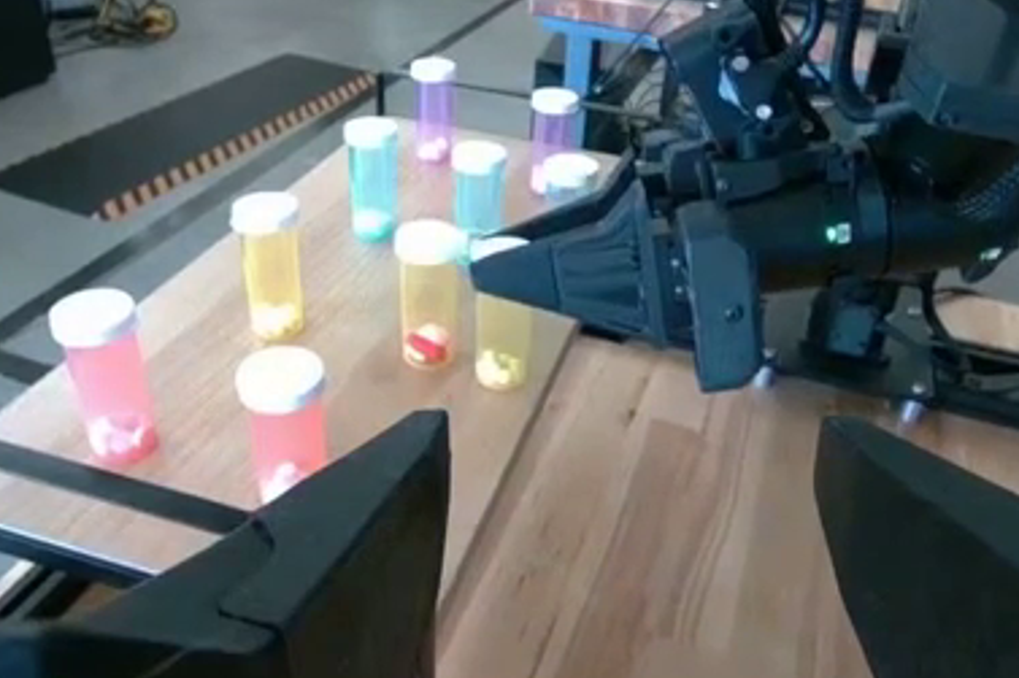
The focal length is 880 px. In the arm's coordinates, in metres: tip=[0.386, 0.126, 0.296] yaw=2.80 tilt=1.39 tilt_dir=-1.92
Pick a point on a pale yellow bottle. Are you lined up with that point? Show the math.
Pale yellow bottle: at (268, 212)
Going straight down, the gripper lands: below the picture
Offset right in the picture ~ -0.134 m
Offset up in the picture ~ 0.255 m
Picture right, in the arm's axes = (cos(yaw), sin(yaw)) = (cos(2.80), sin(2.80)) = (-0.942, 0.335)
Picture up, in the arm's axes = (-sin(yaw), cos(yaw)) = (-0.335, -0.942)
Move = offset right * picture right + offset up * picture up = -0.134 * (-0.942, 0.335) + 0.255 * (-0.335, -0.942) = (0.041, -0.285) m
New position = tip + move = (0.386, 0.126) + (0.041, -0.285) = (0.427, -0.159) m
Distance to move = sqrt(0.041**2 + (-0.285)**2) = 0.288 m
Lined up (within 0.02 m)? 0.288 >= 0.02, so no
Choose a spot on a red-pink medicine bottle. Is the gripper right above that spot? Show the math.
Red-pink medicine bottle: at (93, 320)
Going straight down, the gripper lands: below the picture
Offset right in the picture ~ -0.168 m
Offset up in the picture ~ 0.167 m
Picture right, in the arm's axes = (cos(yaw), sin(yaw)) = (cos(2.80), sin(2.80)) = (-0.942, 0.335)
Picture up, in the arm's axes = (-sin(yaw), cos(yaw)) = (-0.335, -0.942)
Move = offset right * picture right + offset up * picture up = -0.168 * (-0.942, 0.335) + 0.167 * (-0.335, -0.942) = (0.102, -0.214) m
New position = tip + move = (0.386, 0.126) + (0.102, -0.214) = (0.488, -0.088) m
Distance to move = sqrt(0.102**2 + (-0.214)**2) = 0.237 m
Lined up (within 0.02 m)? 0.237 >= 0.02, so no
